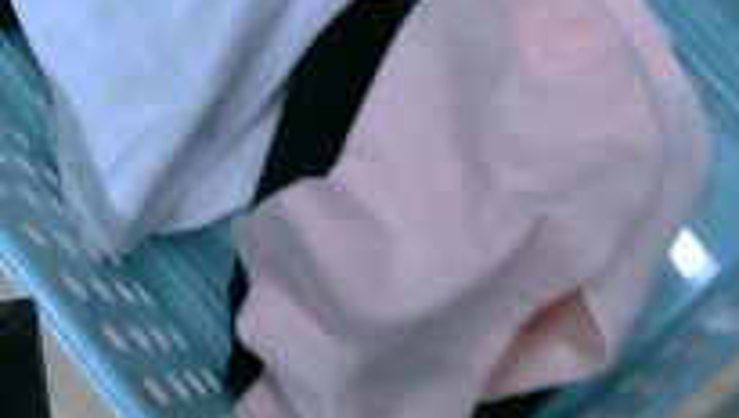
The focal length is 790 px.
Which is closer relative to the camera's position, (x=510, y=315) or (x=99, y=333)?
(x=99, y=333)

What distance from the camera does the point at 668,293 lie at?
238 mm

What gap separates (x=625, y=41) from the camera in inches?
9.21

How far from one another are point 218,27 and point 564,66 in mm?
98

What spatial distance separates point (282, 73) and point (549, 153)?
7.7cm

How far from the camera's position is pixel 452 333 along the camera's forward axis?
0.650 feet

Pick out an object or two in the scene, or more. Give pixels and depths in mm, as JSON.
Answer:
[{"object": "pink cloth", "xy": [481, 239], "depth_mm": 196}]

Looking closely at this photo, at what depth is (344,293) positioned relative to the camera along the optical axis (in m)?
0.184

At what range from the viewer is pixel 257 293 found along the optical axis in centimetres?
20.0

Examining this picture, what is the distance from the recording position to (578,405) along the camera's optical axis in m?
0.228

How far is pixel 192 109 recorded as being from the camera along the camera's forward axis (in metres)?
0.212

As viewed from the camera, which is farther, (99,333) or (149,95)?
(149,95)

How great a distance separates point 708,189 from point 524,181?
2.71 inches

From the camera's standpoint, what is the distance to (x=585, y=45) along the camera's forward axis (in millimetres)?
233

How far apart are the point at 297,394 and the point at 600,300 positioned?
0.080 m

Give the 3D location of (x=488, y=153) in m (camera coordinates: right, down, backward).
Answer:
(0.033, -0.015, -0.219)

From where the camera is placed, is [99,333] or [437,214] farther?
[437,214]

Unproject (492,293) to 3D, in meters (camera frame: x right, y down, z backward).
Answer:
(0.031, 0.022, -0.198)
